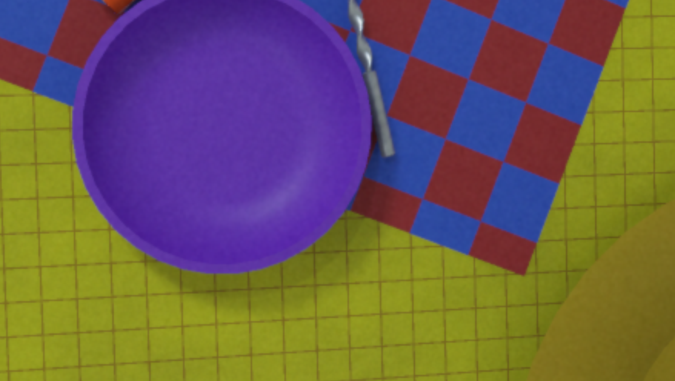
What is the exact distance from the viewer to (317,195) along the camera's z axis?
11.59 inches

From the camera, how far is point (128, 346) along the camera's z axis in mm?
302

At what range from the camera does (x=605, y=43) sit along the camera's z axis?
0.313 m

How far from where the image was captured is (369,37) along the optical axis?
11.92 inches

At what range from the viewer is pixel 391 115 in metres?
0.306

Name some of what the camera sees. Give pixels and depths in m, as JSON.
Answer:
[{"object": "bowl", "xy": [222, 126], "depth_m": 0.295}]

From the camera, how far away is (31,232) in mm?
295

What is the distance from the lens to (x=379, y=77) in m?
0.304

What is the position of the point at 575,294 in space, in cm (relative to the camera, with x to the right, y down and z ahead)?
(7.8, 3.4, 30.5)

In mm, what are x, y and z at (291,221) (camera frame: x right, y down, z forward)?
(-14, 10, 294)

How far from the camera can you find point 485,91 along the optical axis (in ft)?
1.014
